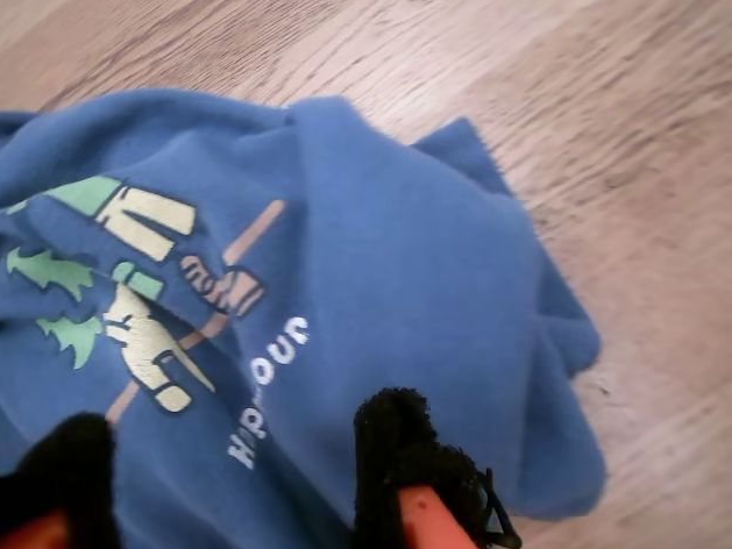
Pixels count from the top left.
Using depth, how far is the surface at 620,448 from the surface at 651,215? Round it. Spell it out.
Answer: Eight centimetres.
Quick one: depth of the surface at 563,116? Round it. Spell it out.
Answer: Sixteen centimetres.
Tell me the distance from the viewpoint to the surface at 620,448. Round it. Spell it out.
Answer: Fifteen centimetres.
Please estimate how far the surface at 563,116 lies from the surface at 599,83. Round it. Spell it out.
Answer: Two centimetres.
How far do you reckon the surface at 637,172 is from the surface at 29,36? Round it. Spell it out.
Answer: Thirty-three centimetres.
